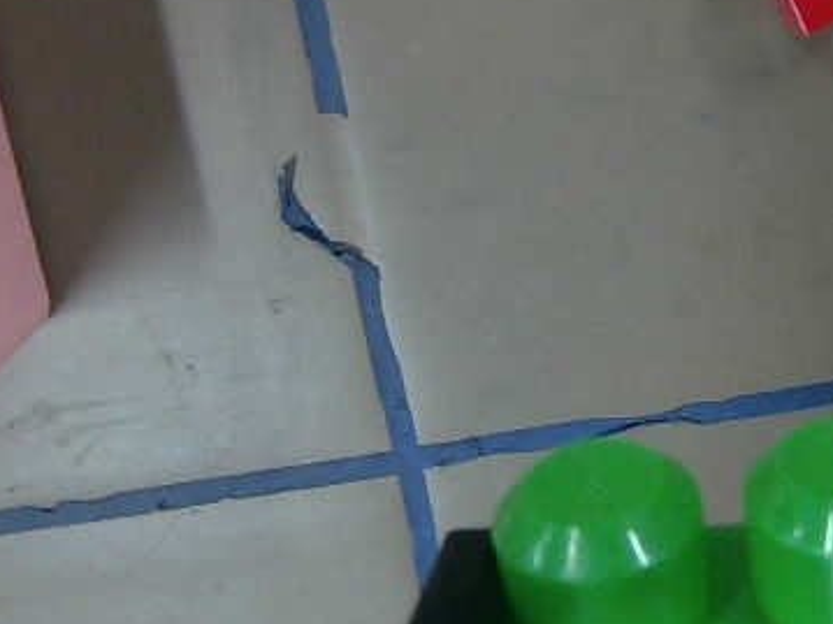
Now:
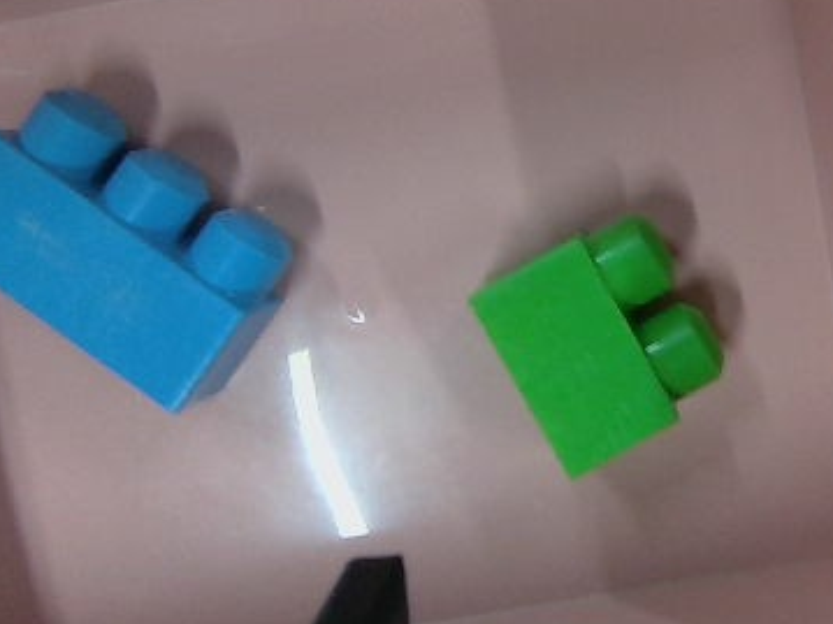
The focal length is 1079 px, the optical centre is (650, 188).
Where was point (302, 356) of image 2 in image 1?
out of view
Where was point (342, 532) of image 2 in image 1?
out of view
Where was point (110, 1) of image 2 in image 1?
out of view
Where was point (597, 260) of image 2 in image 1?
out of view
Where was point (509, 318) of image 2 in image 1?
out of view
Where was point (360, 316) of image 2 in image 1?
out of view
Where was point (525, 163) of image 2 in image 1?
out of view
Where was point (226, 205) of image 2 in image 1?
out of view
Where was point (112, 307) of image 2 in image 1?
out of view
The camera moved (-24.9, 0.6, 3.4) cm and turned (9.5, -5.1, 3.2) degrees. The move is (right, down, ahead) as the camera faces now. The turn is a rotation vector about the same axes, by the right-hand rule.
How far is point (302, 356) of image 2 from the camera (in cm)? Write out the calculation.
Match in image 1: out of view, so can't triangulate
Depth by eye ≈ 34.8 cm
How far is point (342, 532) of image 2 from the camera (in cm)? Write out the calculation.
Match in image 1: out of view, so can't triangulate
Depth by eye ≈ 35.3 cm
